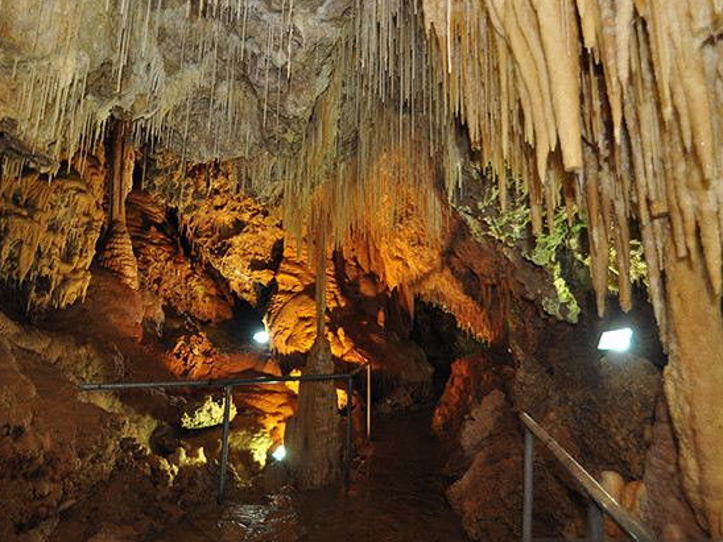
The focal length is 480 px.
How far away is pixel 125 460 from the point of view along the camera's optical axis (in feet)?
17.0

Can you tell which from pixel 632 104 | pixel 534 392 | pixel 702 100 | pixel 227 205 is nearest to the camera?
pixel 702 100

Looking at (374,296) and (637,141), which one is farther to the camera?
(374,296)

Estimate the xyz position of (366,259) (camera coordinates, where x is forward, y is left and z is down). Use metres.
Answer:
(10.16, -0.09, -0.25)

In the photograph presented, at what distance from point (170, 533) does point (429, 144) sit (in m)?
5.01

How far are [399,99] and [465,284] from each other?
362 cm

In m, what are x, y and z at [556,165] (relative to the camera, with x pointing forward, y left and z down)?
(3.96, -1.58, -0.86)

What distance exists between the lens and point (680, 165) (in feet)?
9.02

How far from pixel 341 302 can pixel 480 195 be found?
6.40 metres

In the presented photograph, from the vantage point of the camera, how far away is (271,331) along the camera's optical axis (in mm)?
10504

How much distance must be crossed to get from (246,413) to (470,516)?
444 centimetres

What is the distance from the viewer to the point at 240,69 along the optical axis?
15.0ft

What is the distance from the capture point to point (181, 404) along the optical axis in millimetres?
7771

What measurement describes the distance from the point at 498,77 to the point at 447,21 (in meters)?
0.63

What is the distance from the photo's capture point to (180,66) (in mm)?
4453

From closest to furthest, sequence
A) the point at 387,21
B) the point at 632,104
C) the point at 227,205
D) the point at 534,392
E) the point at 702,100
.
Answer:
the point at 702,100 → the point at 632,104 → the point at 387,21 → the point at 534,392 → the point at 227,205

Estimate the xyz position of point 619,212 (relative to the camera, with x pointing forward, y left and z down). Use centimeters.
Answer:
(360, -189, -43)

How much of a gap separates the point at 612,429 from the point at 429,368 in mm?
7562

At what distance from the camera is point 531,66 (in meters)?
2.85

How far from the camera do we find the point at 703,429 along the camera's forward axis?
314 cm

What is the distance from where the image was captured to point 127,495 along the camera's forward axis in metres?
4.89

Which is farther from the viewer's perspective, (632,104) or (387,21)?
(387,21)
